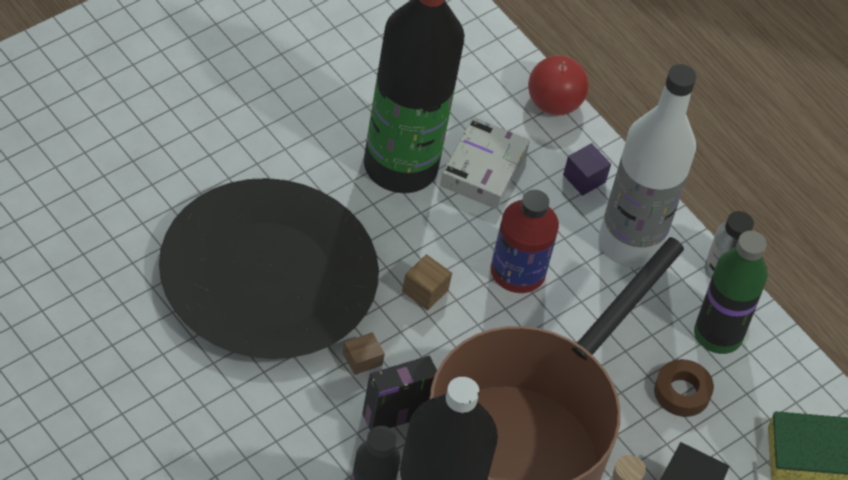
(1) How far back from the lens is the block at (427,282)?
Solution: 9.6 ft.
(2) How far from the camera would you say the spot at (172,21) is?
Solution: 10.3 ft.
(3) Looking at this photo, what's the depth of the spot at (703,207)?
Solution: 12.6 ft.
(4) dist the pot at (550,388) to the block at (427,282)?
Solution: 0.6 ft.
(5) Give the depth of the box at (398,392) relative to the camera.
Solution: 9.1 ft.
